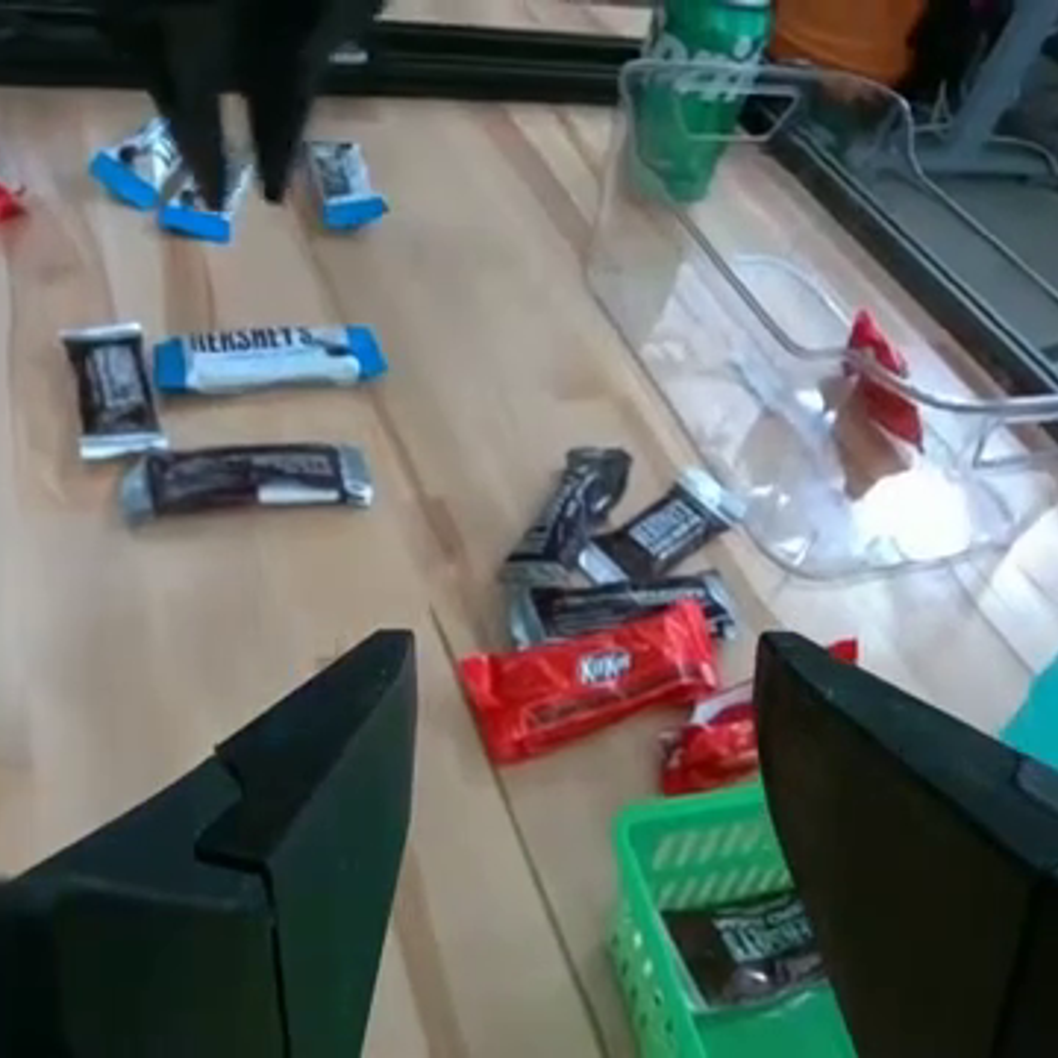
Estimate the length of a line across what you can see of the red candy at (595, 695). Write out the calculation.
True size: about 3.0 cm
Edges: (581, 640), (604, 728)
Apparent size = sqrt((604 - 581)^2 + (728 - 640)^2) = 91 px
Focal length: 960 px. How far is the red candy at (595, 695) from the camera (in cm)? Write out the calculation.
Depth = focal length * true size / apparent size = 960 * 3.0 / 91 = 31.6 cm
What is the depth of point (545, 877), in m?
0.29
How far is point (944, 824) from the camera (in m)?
0.07
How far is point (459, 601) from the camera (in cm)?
35.1
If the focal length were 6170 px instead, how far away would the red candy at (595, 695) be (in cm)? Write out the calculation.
Depth = focal length * true size / apparent size = 6170 * 3.0 / 91 = 203.4 cm
